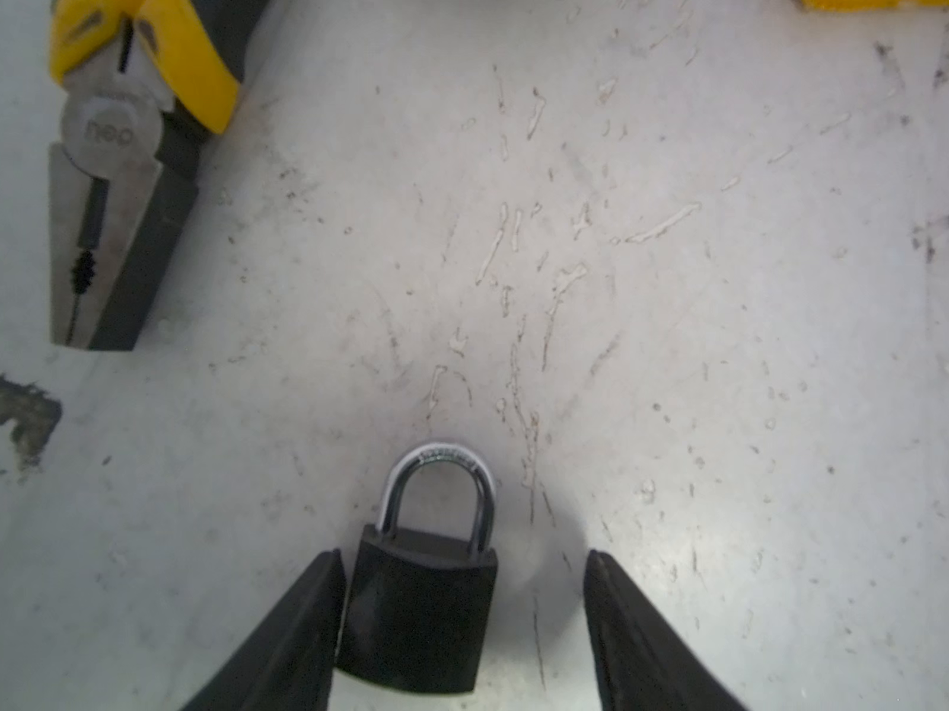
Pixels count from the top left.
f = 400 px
<question>Sideways adjustment for the dark padlock? Answer in cm. No need to be exact. Format: JSON Use signs: + is right.</question>
<answer>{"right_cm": -1}</answer>
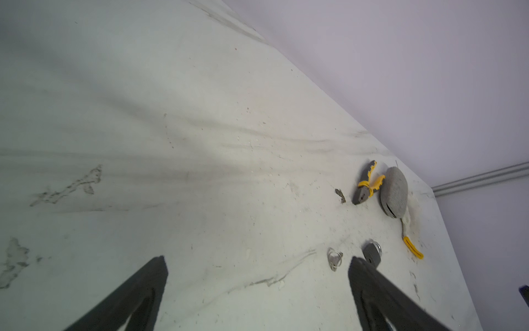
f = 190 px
<question>Sideways adjustment for the smaller black padlock? Answer in cm. No need to be exact. Format: JSON Count right as positive.</question>
<answer>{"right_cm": 20}</answer>
